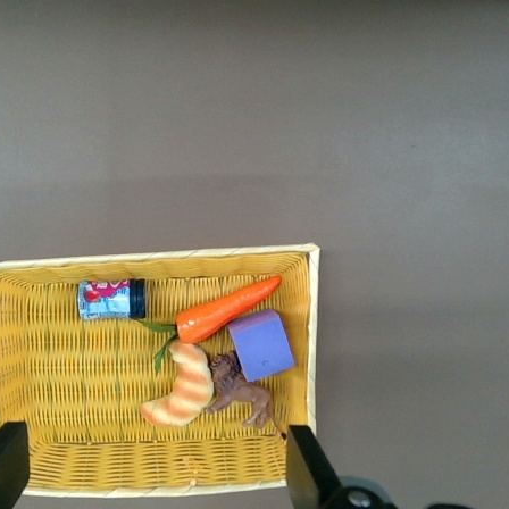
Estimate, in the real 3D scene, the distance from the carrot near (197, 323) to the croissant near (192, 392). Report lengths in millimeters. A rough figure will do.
88 mm
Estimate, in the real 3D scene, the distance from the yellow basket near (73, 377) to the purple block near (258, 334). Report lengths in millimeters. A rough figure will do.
245 mm
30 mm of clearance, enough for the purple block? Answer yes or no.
no
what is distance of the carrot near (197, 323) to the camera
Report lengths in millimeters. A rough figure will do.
521 mm
